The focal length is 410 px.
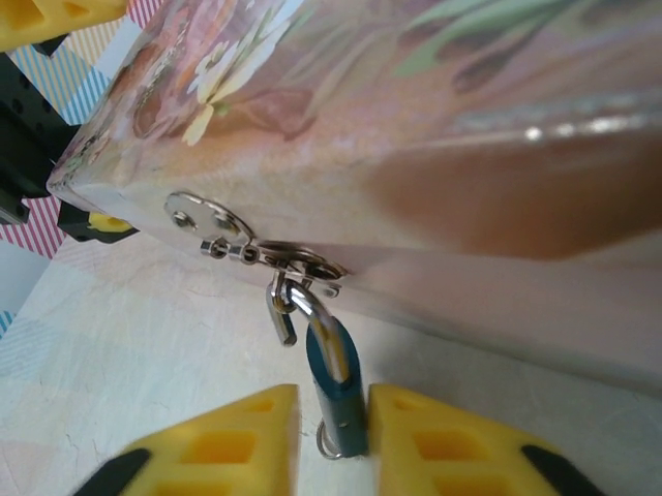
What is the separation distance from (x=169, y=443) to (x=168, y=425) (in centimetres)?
13.6

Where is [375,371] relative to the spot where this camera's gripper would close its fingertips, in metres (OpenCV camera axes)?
(0.014, 0.002, 0.030)

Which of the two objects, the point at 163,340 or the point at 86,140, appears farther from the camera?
the point at 163,340

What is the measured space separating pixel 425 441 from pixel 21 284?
25.59 inches

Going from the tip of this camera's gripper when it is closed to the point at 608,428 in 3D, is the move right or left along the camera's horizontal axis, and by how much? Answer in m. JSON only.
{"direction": "right", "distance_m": 0.056}

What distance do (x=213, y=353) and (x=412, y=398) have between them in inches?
4.95

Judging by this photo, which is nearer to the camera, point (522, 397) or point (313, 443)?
point (522, 397)

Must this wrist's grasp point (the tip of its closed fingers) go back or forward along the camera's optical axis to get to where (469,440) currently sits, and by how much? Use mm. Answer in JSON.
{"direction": "back", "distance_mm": 26}

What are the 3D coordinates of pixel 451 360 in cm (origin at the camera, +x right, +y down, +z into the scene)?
(3.4, 3.0, 10.9)

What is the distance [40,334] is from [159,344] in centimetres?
25.4

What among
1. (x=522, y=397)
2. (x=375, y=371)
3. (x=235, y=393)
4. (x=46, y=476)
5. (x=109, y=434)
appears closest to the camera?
(x=522, y=397)

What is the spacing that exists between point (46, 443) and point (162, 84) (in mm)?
278

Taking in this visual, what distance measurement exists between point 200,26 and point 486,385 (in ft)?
0.363

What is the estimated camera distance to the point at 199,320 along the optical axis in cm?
20.5

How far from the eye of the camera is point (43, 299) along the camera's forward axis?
1.465ft

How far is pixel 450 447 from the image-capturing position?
2.80 inches

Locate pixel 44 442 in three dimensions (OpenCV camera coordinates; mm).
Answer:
(-185, 127, 264)

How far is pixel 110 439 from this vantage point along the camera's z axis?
21.1 centimetres

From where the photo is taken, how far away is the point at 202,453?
0.223 ft

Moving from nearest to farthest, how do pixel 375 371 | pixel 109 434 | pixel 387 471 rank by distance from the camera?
pixel 387 471, pixel 375 371, pixel 109 434

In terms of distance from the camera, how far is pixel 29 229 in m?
0.545

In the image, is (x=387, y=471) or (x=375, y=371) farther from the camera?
(x=375, y=371)

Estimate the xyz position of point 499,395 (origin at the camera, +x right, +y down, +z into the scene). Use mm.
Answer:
(42, 35, 98)

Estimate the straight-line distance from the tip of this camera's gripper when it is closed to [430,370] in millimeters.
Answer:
33

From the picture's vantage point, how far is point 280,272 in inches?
3.10

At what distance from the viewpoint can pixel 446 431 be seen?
70 mm

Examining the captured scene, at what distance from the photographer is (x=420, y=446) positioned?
70mm
